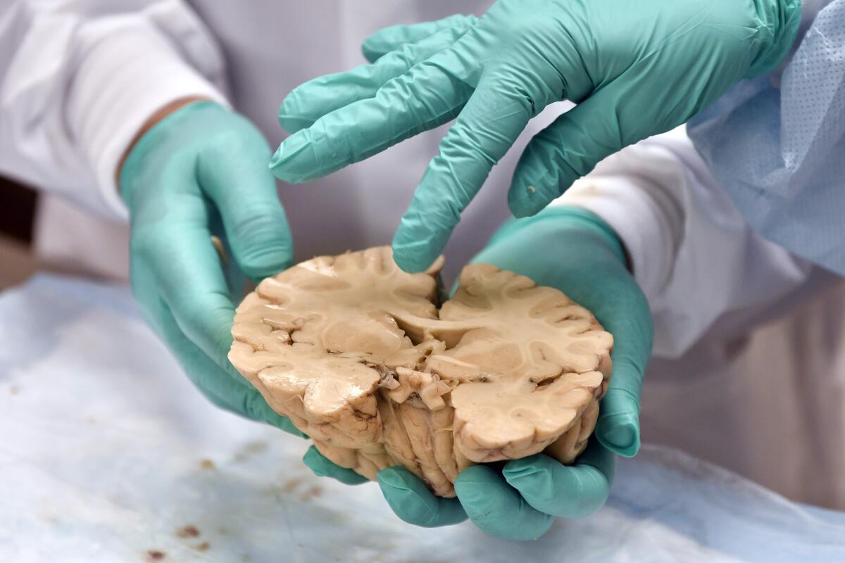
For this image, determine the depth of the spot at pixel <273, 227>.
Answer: About 47.2 centimetres.
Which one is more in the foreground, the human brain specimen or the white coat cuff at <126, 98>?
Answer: The human brain specimen.
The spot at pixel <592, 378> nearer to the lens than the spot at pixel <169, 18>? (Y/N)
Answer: Y.
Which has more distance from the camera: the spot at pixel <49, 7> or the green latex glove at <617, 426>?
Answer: The spot at pixel <49, 7>.
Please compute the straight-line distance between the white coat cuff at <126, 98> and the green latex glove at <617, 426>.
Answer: About 27.1 centimetres.
